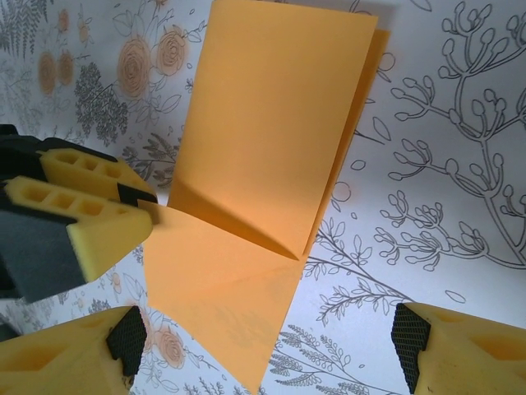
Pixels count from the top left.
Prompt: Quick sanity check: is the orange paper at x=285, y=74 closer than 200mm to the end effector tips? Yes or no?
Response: yes

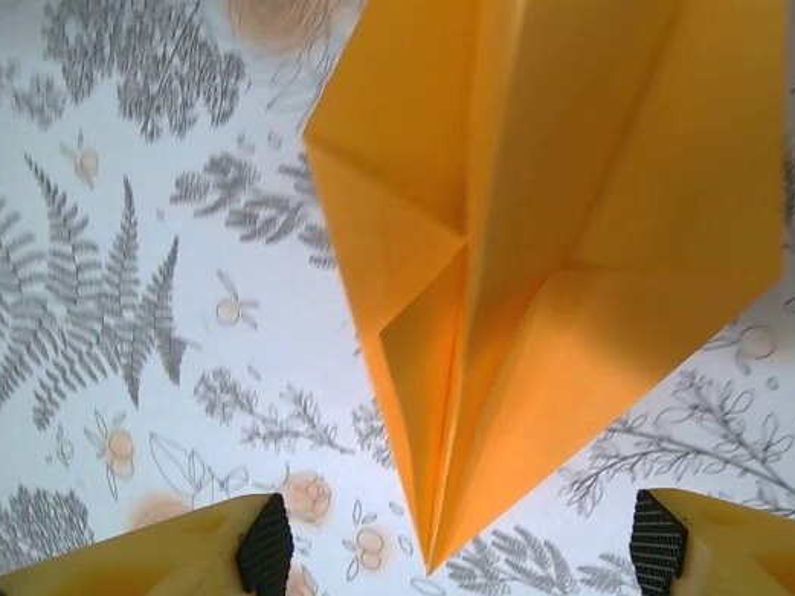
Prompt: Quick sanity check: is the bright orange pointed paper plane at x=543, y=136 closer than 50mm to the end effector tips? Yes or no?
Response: no

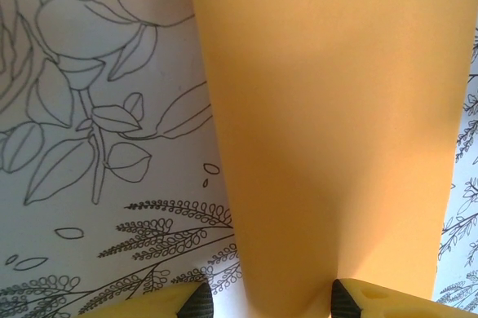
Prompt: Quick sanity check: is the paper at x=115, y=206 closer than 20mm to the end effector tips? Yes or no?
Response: no

